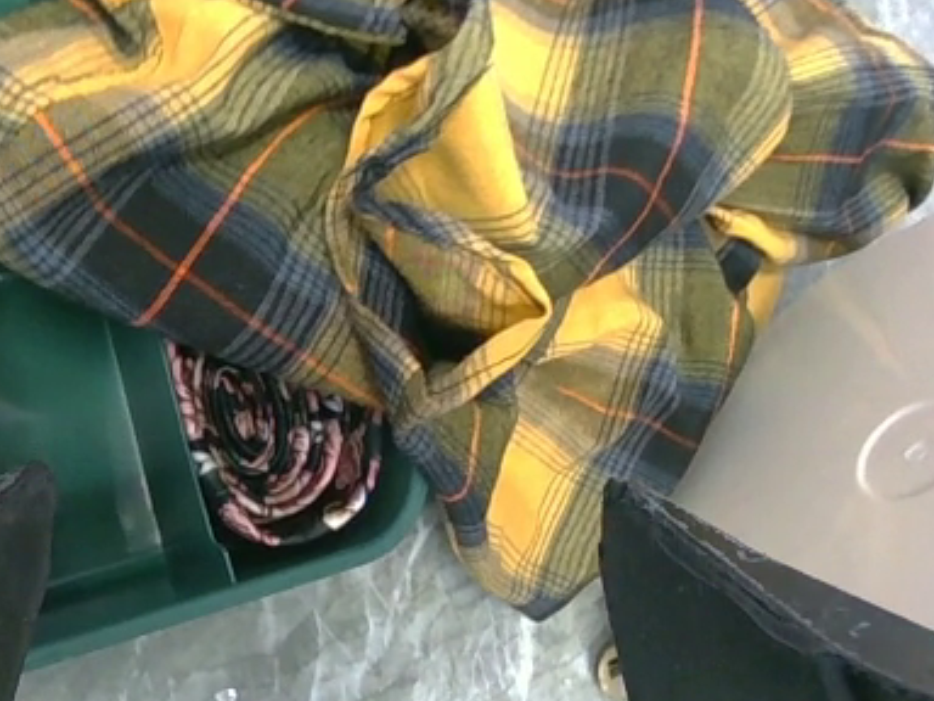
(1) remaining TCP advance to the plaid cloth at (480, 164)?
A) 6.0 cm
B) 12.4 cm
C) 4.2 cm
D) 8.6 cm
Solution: B) 12.4 cm
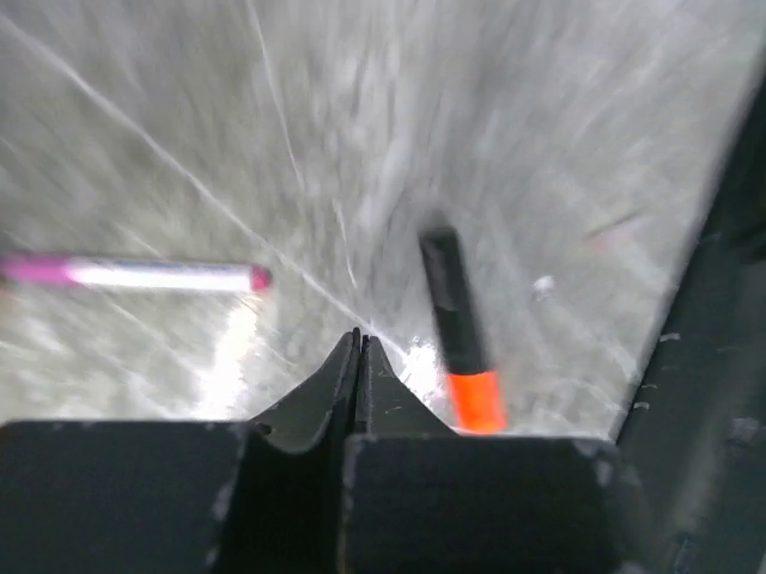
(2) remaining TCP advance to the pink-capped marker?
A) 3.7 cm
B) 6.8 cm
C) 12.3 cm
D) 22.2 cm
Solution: B) 6.8 cm
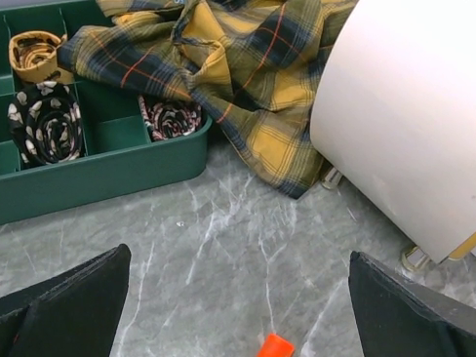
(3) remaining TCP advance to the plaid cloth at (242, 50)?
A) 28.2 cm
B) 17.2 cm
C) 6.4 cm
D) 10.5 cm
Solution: A) 28.2 cm
